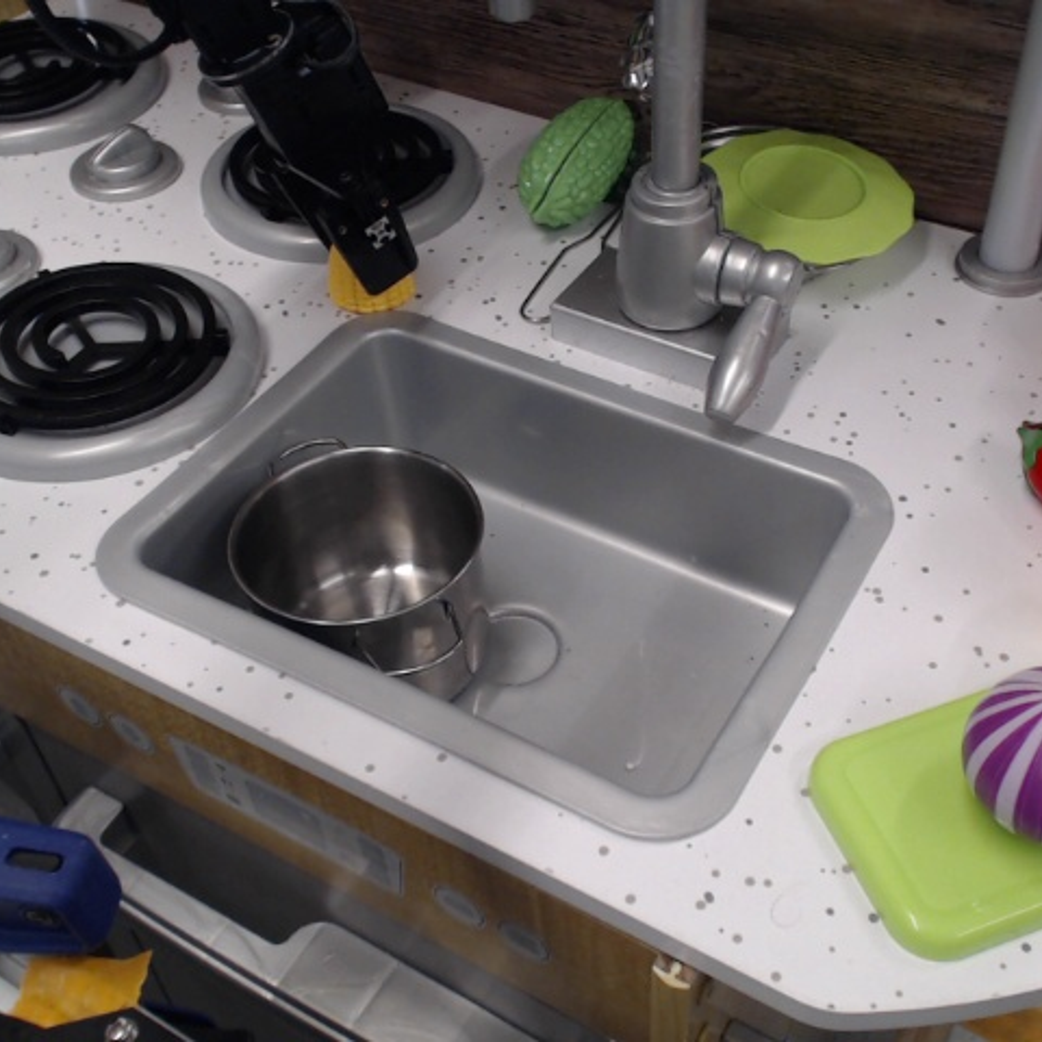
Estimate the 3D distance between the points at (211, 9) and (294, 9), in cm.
3.8
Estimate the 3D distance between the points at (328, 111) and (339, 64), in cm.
1.9
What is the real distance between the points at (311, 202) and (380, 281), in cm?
5.4
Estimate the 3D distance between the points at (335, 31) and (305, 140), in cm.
4.4
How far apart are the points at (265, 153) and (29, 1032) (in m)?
0.40
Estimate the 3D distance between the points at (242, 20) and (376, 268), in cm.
11.2
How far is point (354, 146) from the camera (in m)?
0.52
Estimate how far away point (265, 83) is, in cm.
50.2
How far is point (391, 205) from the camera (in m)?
0.54
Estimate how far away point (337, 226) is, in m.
0.53
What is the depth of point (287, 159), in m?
0.53
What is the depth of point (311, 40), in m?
0.50
